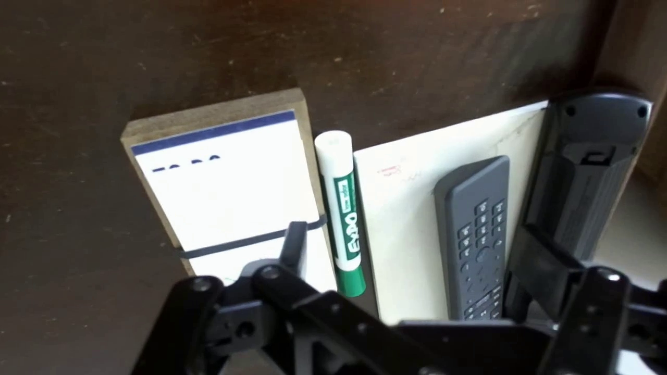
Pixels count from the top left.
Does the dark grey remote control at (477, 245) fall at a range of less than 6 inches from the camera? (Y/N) N.
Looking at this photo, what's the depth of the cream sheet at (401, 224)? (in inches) Measured from the camera, the cream sheet at (401, 224) is 9.6 inches away.
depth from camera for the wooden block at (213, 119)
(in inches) The wooden block at (213, 119) is at a depth of 6.7 inches.
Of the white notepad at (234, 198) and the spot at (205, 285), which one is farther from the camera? Between the spot at (205, 285) and the white notepad at (234, 198), the more distant from the lens is the white notepad at (234, 198).
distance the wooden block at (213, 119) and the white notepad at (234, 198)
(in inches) As the crow flies, the wooden block at (213, 119) to the white notepad at (234, 198) is 1.6 inches.
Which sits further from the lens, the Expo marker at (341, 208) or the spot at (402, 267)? Between the spot at (402, 267) and the Expo marker at (341, 208), the one lying at greater depth is the spot at (402, 267).
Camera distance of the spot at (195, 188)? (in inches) From the viewpoint of this photo, the spot at (195, 188) is 7.0 inches away.
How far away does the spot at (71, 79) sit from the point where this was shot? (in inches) In this image, the depth of the spot at (71, 79) is roughly 6.4 inches.
